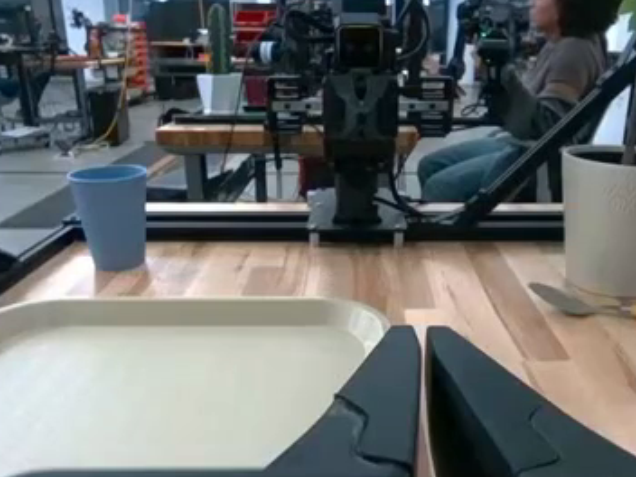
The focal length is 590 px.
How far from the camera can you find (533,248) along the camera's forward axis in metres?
0.721

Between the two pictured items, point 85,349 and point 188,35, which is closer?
point 85,349

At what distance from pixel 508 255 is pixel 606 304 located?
0.160 metres

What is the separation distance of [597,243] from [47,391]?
51.3 centimetres

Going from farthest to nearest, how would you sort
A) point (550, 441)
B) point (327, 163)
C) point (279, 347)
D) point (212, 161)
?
point (212, 161), point (327, 163), point (279, 347), point (550, 441)

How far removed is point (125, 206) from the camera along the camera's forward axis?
0.661 m

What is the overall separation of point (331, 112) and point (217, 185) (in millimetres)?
1463

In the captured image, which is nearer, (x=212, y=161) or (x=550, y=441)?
(x=550, y=441)

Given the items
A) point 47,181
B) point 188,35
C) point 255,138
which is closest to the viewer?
point 255,138

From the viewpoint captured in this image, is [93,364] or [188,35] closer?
[93,364]

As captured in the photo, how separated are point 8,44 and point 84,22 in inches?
24.48

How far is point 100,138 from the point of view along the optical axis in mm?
5355

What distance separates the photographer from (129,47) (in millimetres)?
5252

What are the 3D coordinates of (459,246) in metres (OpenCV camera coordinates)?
(0.182, 0.010, 0.736)

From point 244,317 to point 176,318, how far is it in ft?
0.208

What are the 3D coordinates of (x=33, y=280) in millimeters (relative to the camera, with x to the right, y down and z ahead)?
(-306, 47, 667)

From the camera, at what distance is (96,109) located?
17.551 ft

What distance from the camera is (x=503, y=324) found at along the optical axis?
0.532 m

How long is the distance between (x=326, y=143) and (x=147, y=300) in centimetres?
29.6

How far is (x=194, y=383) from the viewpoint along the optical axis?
1.512 feet

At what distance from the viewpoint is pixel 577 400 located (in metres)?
0.413

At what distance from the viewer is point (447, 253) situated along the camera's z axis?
0.716m

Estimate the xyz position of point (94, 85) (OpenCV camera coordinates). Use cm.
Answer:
(-193.2, -133.2, 537.1)
